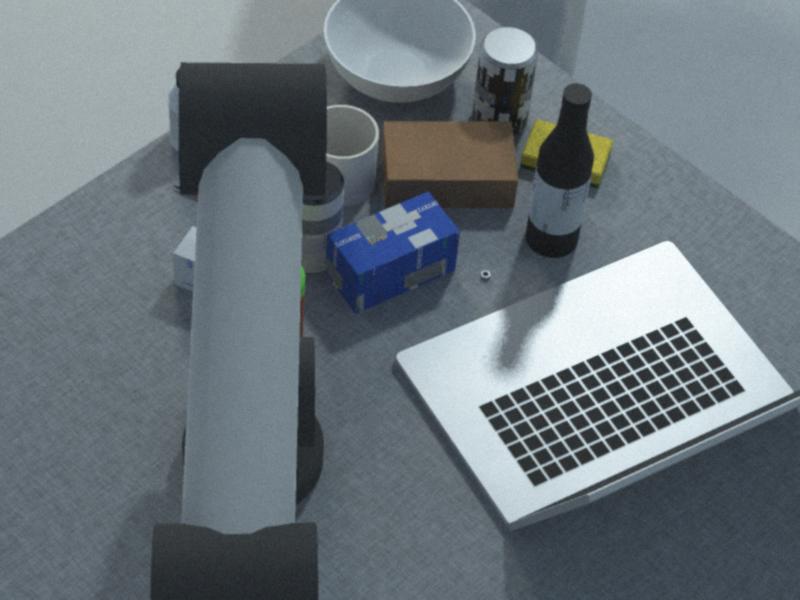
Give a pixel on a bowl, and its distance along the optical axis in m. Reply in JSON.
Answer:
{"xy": [399, 46], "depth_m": 2.428}

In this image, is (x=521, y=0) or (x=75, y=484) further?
(x=521, y=0)

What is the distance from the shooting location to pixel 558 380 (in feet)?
6.96

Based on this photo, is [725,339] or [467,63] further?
[467,63]

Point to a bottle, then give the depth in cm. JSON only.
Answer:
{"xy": [562, 178], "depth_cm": 213.9}

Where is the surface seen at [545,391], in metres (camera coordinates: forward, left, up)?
(2.112, -0.153, -0.096)

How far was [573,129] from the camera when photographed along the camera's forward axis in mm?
2101

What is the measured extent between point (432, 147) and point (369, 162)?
0.08 metres

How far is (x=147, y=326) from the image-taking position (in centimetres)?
215.1

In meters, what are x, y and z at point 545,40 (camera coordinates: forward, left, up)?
(3.399, -0.246, 0.438)

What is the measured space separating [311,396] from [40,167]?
4.496 feet

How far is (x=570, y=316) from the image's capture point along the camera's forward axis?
2177 millimetres

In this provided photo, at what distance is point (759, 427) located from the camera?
6.937 ft

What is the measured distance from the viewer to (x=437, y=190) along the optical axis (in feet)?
7.40

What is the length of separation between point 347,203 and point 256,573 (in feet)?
2.96

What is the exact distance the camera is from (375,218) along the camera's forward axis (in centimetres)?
217.5

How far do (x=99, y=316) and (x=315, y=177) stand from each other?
60.4 cm

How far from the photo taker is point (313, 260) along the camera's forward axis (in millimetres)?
2187

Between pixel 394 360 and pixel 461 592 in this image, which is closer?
pixel 461 592
